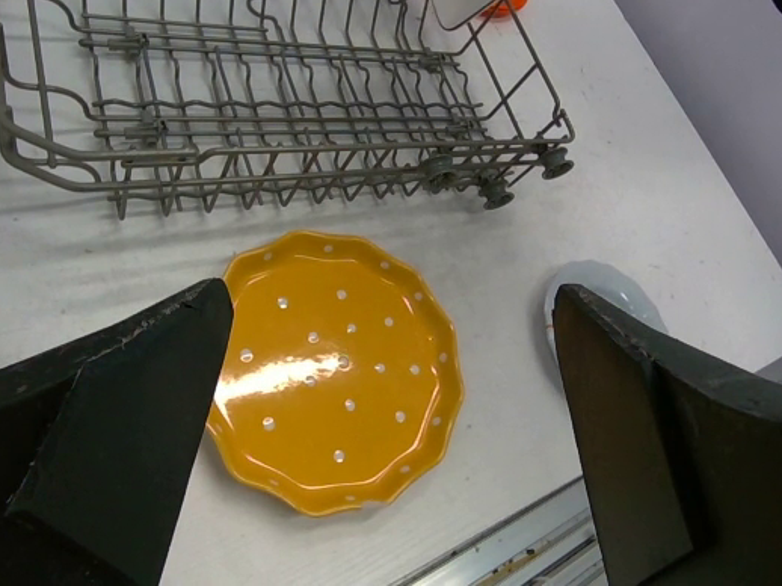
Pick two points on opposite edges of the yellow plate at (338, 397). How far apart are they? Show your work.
Physical size ≈ 19.3 cm
Edges: (324, 514), (354, 238)
Size in pixels = √((354 - 324)² + (514 - 238)²) = 278 px
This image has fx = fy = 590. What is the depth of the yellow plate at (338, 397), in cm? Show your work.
Depth = focal length · physical size / size in pixels = 590 · 19.3 / 278 = 41.0 cm
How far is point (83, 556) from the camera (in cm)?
8.6
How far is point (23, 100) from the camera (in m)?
0.406
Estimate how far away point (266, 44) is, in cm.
53.2
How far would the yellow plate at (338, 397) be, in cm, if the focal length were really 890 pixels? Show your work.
Depth = focal length · physical size / size in pixels = 890 · 19.3 / 278 = 61.8 cm
